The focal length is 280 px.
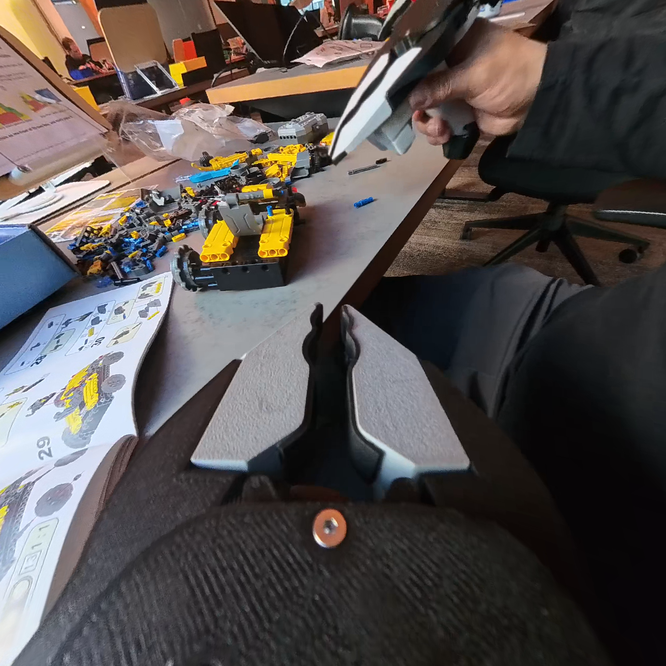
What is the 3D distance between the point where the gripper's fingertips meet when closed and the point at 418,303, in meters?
0.23

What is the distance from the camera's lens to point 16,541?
4.37 inches

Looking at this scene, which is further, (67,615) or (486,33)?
(486,33)

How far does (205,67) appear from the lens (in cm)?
184.9

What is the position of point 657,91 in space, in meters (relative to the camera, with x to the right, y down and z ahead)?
(0.252, -0.187, 0.216)

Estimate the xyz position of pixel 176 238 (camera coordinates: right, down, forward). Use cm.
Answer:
(-18.7, -11.3, 33.5)

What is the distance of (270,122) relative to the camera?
0.78 meters

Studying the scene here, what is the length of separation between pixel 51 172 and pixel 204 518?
648mm

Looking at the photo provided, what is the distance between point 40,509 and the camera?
0.391 ft

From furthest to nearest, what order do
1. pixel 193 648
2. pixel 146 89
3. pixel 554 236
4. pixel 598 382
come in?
pixel 146 89
pixel 554 236
pixel 598 382
pixel 193 648

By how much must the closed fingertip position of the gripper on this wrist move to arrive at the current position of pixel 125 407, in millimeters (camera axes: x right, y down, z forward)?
(-123, 59, 13)

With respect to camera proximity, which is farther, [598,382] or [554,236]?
[554,236]

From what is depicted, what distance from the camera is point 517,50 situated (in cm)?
23.1

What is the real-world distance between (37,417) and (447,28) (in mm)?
382

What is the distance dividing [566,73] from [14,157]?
0.69 metres

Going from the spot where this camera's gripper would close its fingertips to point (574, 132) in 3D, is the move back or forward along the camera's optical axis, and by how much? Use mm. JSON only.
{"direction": "forward", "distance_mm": 101}

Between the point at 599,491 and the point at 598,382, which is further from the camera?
the point at 598,382

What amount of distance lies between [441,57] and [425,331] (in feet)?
0.79

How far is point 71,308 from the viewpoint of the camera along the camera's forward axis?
271 millimetres

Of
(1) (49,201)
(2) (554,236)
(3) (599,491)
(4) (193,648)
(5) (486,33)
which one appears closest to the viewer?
(4) (193,648)

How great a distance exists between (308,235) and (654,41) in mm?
305

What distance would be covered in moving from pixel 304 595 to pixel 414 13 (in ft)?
1.25

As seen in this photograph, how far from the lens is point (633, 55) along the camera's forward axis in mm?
217

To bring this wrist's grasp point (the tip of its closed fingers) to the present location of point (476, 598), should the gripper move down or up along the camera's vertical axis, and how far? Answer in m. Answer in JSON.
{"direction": "down", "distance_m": 0.055}

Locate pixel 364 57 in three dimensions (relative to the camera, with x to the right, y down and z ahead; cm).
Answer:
(7.1, -61.6, 62.5)

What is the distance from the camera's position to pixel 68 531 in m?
0.11

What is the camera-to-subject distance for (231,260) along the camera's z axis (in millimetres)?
229
